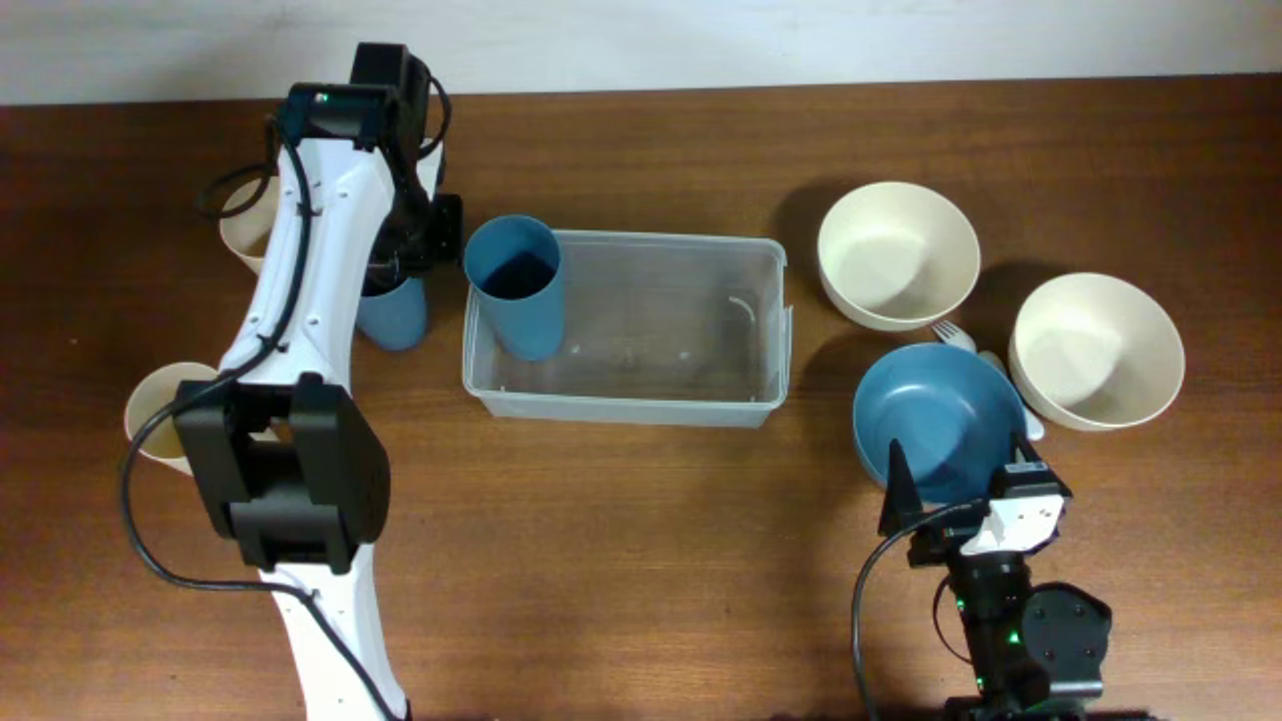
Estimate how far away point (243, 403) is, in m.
0.53
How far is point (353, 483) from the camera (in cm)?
52.5
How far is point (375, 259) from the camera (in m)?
0.77
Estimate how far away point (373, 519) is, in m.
0.56
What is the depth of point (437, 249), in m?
0.78
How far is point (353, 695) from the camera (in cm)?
62.8
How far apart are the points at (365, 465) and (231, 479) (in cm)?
7.4
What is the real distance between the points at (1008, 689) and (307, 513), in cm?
49.7
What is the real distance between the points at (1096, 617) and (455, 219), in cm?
57.4
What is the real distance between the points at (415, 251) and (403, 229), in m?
0.04
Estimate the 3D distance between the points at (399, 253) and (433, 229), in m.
0.04
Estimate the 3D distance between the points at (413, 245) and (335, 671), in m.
0.34
